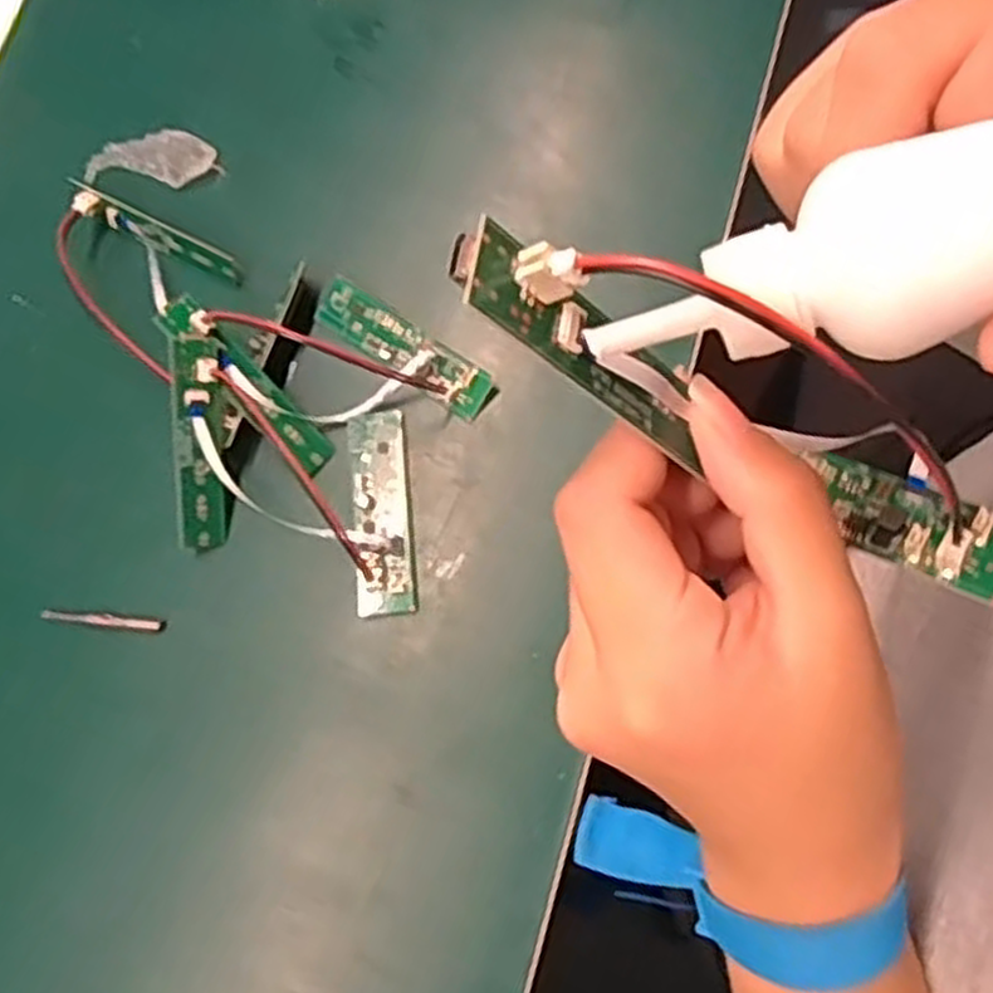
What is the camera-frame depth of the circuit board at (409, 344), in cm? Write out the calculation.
Edge pixels: (320, 295), (489, 403)
True size across the view ≈ 8.4 cm
Apparent size = sqrt((489 - 320)^2 + (403 - 295)^2) = 201 px
Focal length ≈ 950 px
Depth = focal length * true size / apparent size = 950 * 8.4 / 201 = 39.7 cm
